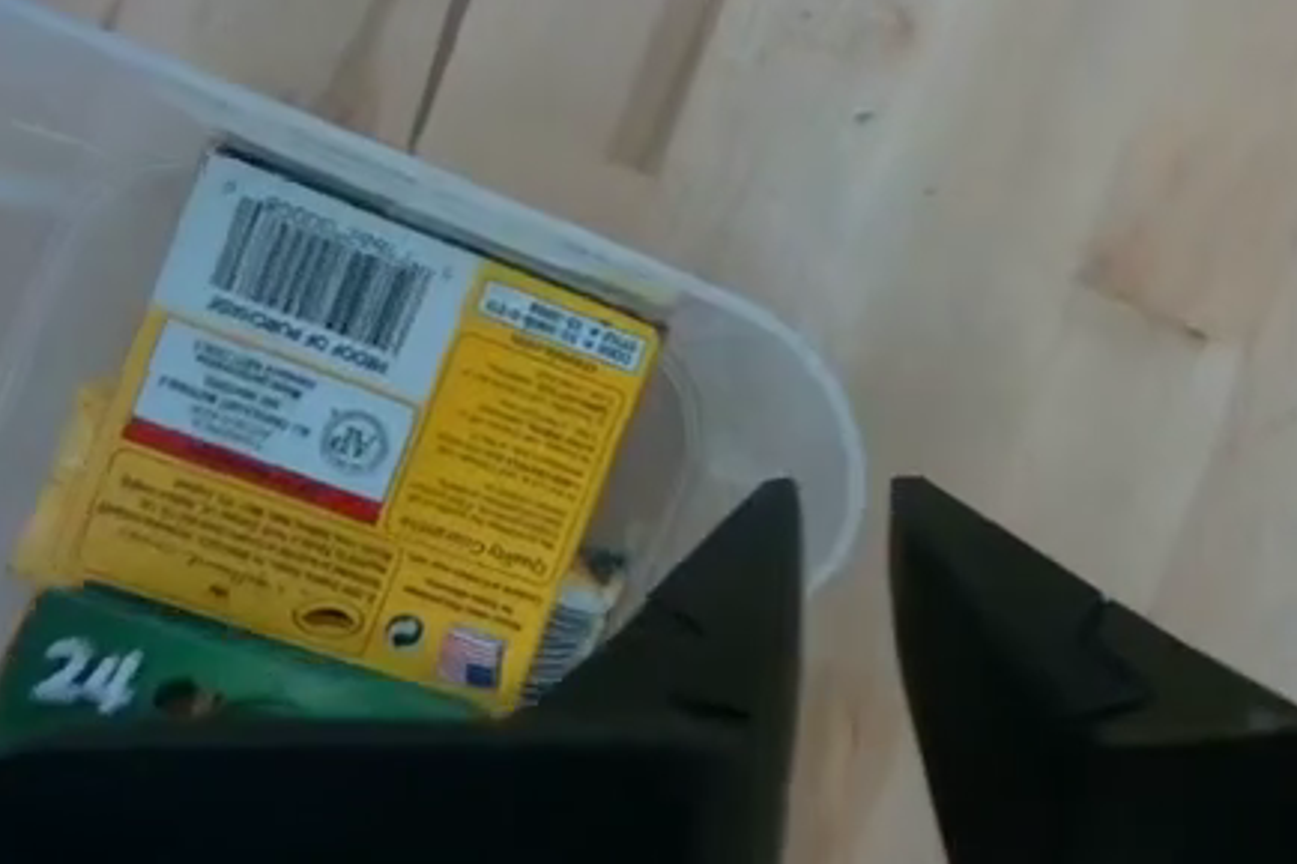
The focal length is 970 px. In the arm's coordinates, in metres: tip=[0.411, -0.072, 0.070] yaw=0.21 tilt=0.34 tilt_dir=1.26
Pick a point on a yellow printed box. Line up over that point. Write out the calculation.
Yellow printed box: pixel (381, 440)
Spot straight below the gripper: (742, 415)
Error right in the image ~ -0.060 m
Error up in the image ~ 0.003 m
Image right, in the arm's axes = (cos(yaw), sin(yaw)) = (cos(0.21), sin(0.21)) = (0.978, 0.208)
Image up, in the arm's axes = (-sin(yaw), cos(yaw)) = (-0.208, 0.978)
Move = error right * image right + error up * image up = -0.060 * (0.978, 0.208) + 0.003 * (-0.208, 0.978) = (-0.059, -0.010) m
Goal = tip + move = (0.411, -0.072) + (-0.059, -0.010) = (0.352, -0.082) m
Distance to move = sqrt((-0.059)**2 + (-0.010)**2) = 0.060 m
Lined up before moving (within 0.02 m)? 0.060 >= 0.02, so no
